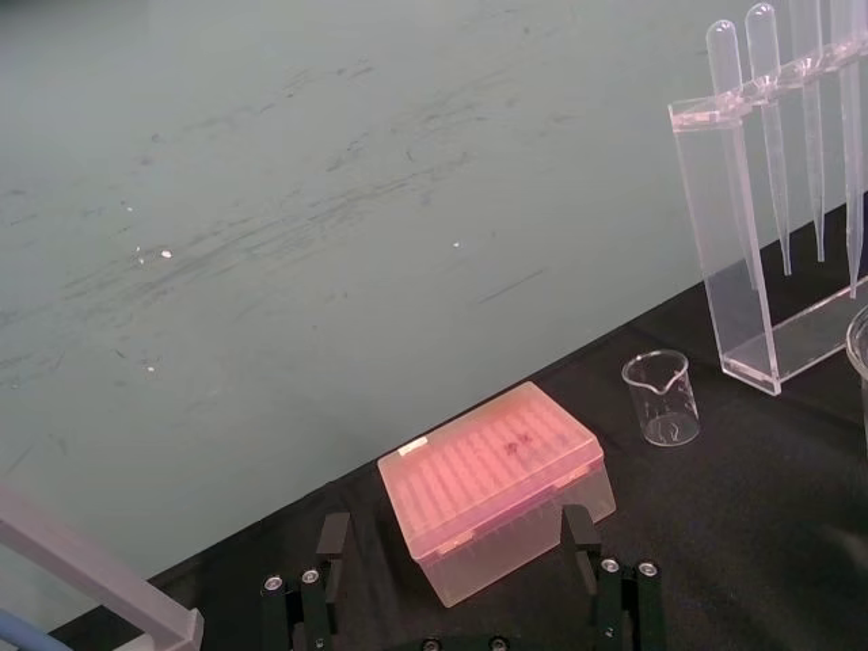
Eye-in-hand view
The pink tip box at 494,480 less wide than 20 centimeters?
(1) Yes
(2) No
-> (1) Yes
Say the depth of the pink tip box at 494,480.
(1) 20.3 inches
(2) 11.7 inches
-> (2) 11.7 inches
